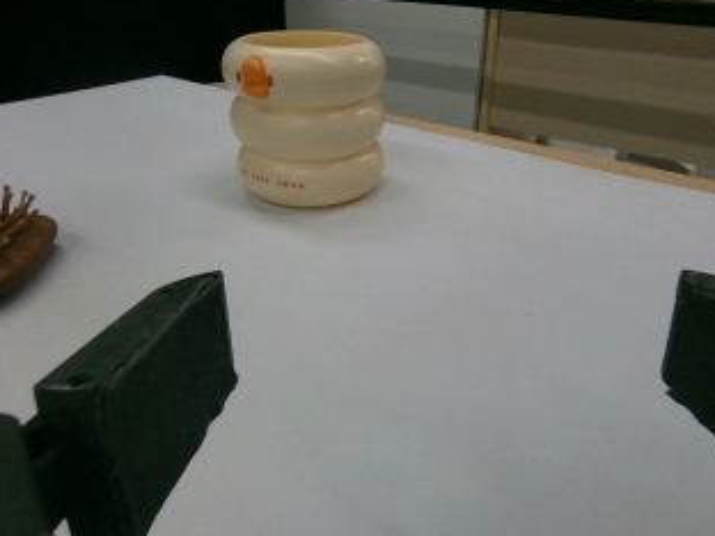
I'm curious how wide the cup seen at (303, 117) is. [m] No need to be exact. 0.10m
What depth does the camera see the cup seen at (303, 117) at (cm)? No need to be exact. 30cm
